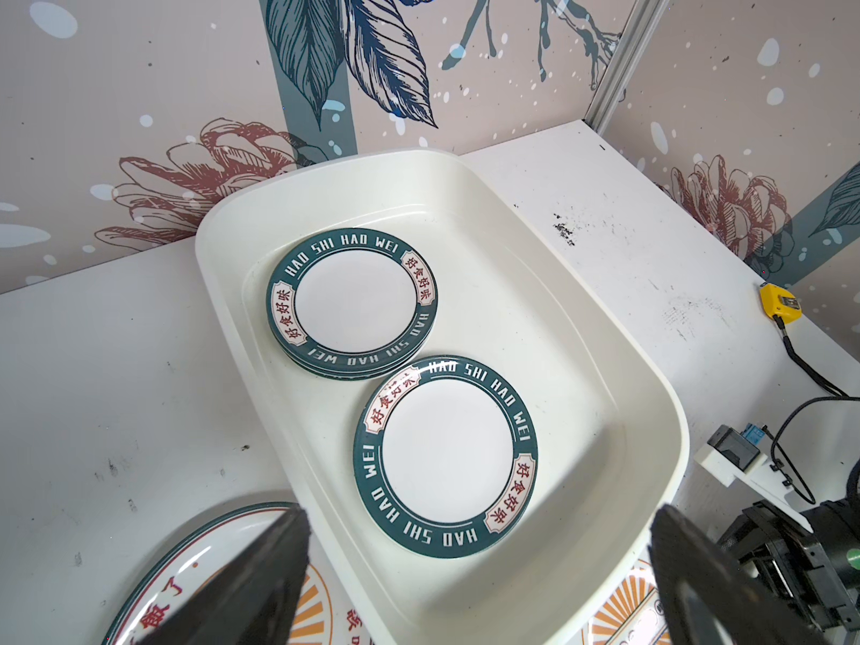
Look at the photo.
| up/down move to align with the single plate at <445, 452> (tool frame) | down: 19 centimetres |
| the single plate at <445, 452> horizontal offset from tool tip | left: 3 centimetres |
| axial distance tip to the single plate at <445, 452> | 20 centimetres |
